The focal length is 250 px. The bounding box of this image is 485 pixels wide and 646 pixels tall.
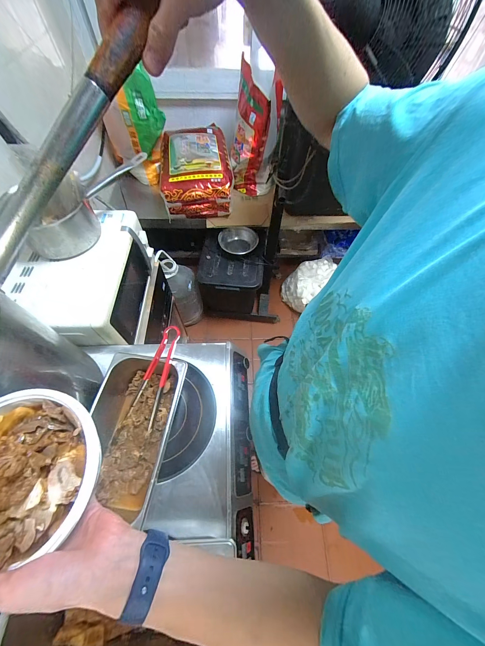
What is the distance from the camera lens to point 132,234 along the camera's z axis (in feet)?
2.57

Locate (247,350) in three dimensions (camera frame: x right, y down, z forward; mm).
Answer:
(34, 179, 1606)

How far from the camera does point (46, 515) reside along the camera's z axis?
0.24 m

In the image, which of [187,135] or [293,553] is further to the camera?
[187,135]

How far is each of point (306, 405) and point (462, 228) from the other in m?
0.22

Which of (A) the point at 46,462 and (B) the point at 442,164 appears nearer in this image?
(B) the point at 442,164

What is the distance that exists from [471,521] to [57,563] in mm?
311

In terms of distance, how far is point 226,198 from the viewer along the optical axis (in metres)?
1.28

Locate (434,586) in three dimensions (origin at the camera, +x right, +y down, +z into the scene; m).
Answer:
(0.136, 0.186, 0.176)

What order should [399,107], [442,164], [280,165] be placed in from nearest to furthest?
[442,164] → [399,107] → [280,165]

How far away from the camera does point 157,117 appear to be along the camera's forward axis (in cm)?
135.0

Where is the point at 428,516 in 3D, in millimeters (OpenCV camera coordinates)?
(127, 132, 170)

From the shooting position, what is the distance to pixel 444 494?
0.16 metres

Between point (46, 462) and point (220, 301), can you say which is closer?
point (46, 462)

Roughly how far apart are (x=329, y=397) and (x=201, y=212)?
1.33 metres

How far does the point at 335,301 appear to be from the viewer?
28.2 centimetres

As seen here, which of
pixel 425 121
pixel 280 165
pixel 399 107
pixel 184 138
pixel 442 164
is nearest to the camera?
pixel 442 164

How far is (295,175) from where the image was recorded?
1059 mm

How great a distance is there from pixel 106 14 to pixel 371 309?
1.093 ft

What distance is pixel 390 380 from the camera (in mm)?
204

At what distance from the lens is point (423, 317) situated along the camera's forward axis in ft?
0.62

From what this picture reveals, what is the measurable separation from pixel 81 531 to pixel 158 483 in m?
0.30

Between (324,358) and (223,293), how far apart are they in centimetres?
133.0
